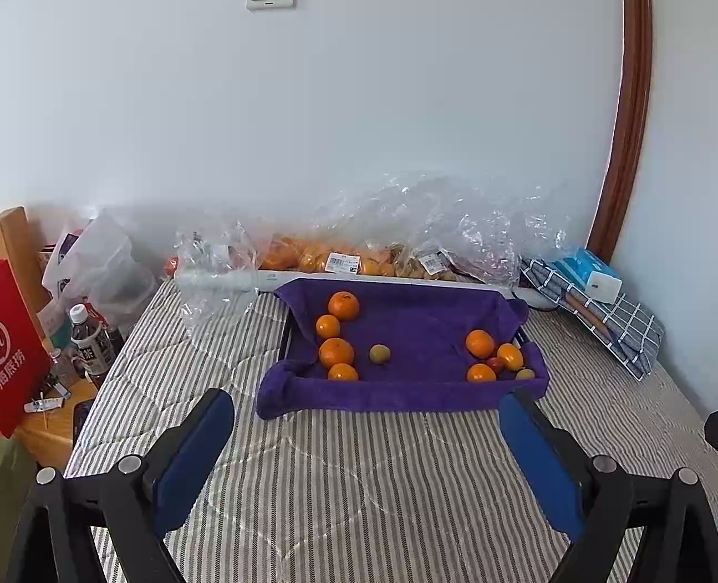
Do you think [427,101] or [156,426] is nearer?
[156,426]

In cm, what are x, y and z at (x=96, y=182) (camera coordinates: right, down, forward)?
(-57.3, -23.9, 55.1)

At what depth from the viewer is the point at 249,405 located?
35.4cm

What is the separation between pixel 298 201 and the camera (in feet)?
2.081

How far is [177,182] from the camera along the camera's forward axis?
584 mm

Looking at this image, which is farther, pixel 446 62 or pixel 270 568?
pixel 446 62

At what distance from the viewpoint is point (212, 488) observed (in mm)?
261

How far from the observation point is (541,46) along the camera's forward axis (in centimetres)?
49.4

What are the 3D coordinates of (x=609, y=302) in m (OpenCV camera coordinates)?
(0.498, 0.021, 0.548)

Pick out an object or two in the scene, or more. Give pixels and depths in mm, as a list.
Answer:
- striped mattress (373, 495): 277 mm
- purple towel (417, 323): 499 mm
- small greenish fruit (380, 354): 418 mm
- small red fruit (495, 364): 404 mm

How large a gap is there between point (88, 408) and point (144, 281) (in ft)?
0.931

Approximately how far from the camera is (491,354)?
438 millimetres

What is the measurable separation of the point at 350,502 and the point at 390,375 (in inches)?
6.78

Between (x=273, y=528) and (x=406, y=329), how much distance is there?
1.068 feet

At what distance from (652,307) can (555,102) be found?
505 mm

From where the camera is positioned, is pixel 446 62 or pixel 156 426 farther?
pixel 446 62

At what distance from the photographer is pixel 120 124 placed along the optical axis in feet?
1.645

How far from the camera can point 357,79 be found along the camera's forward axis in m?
0.527
